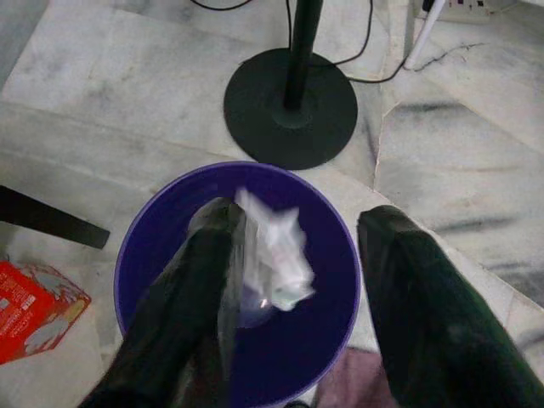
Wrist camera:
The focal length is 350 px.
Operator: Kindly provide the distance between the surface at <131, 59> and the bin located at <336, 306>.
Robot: 67.5 centimetres
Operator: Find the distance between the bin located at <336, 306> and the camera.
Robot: 42.3 centimetres
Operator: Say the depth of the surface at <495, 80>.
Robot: 81.0 centimetres
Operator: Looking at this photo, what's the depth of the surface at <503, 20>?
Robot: 84.9 centimetres
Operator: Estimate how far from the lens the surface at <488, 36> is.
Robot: 83.5 centimetres
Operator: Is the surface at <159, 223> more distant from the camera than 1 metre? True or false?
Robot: false
